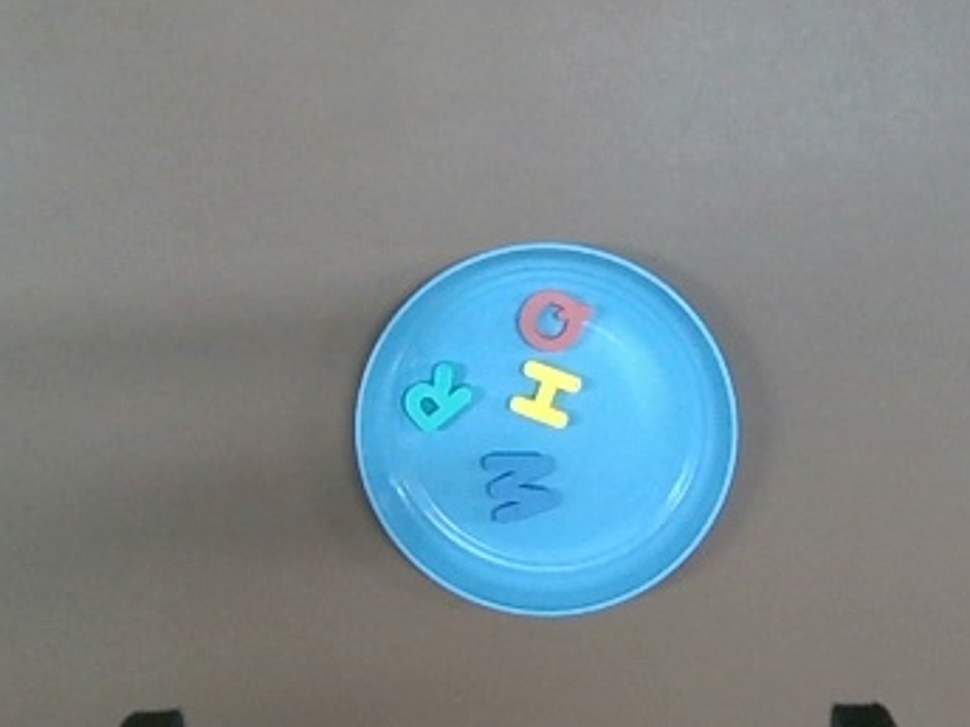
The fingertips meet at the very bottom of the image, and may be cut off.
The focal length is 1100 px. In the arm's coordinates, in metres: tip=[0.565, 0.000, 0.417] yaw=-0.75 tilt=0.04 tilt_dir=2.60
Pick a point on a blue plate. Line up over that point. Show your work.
Blue plate: pixel (669, 497)
Where the gripper would land: (584, 341)
Error right in the image ≈ 0.044 m
Error up in the image ≈ -0.084 m
Image right, in the arm's axes = (cos(yaw), sin(yaw)) = (cos(-0.75), sin(-0.75)) = (0.732, -0.682)
Image up, in the arm's axes = (-sin(yaw), cos(yaw)) = (0.682, 0.732)
Move = error right × image right + error up × image up = 0.044 × (0.732, -0.682) + (-0.084) × (0.682, 0.732) = (-0.025, -0.091) m
Target = tip + move = (0.565, 0.000) + (-0.025, -0.091) = (0.540, -0.091) m
Distance to move = √((-0.025)² + (-0.091)²) = 0.094 m
Lined up to begin with (within 0.02 m)? 0.094 ≥ 0.02, so no
